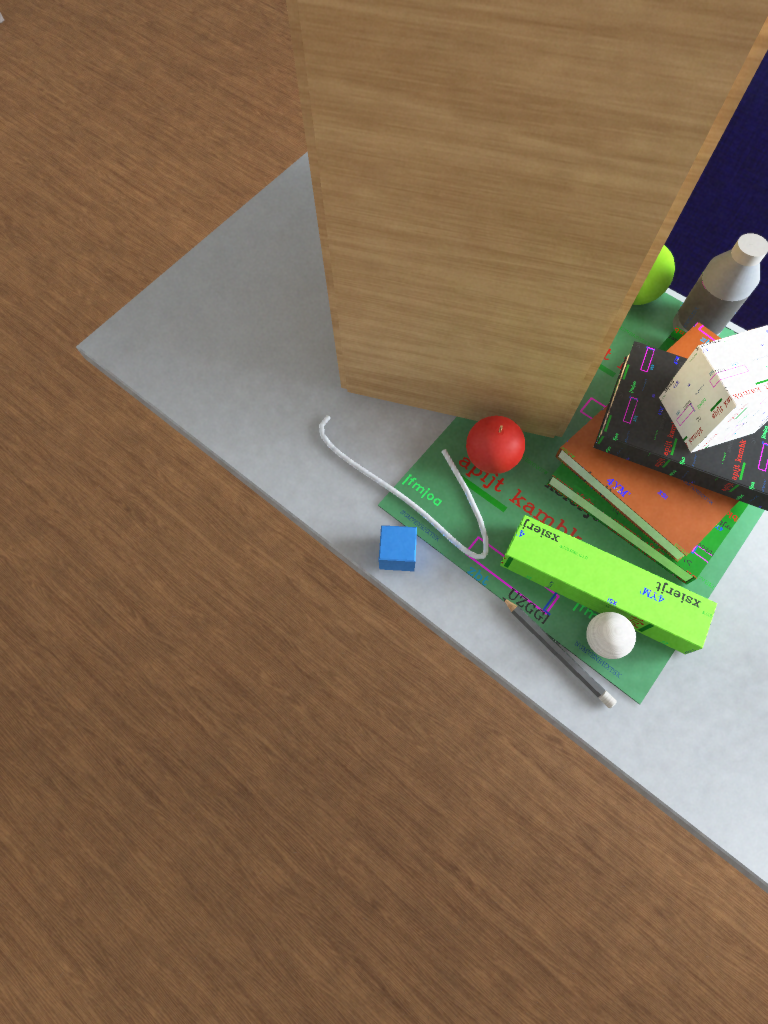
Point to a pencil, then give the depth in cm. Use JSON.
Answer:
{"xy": [561, 654], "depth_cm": 56.5}

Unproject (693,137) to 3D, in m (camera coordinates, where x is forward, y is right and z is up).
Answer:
(0.340, 0.174, 0.211)

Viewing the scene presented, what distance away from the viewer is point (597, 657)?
1.877 feet

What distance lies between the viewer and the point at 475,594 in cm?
59.9

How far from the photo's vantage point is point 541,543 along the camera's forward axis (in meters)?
0.577

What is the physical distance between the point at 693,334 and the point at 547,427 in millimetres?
193

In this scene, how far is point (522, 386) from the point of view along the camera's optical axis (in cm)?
59.1

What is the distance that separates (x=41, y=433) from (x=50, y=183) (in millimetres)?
1026

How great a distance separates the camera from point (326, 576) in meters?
1.588

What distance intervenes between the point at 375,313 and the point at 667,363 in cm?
30.4

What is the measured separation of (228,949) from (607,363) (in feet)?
4.537

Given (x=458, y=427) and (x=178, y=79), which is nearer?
(x=458, y=427)

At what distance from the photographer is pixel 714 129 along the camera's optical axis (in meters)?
0.336

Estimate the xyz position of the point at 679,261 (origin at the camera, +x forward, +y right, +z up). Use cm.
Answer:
(97.5, 47.7, 40.5)

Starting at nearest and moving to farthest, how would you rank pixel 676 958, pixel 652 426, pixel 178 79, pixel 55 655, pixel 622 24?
pixel 622 24 < pixel 652 426 < pixel 676 958 < pixel 55 655 < pixel 178 79

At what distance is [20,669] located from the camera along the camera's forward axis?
4.954ft

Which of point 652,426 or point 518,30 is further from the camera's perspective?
point 652,426

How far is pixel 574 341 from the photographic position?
514mm

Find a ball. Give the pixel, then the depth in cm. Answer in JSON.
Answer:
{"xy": [611, 635], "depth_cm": 53.9}
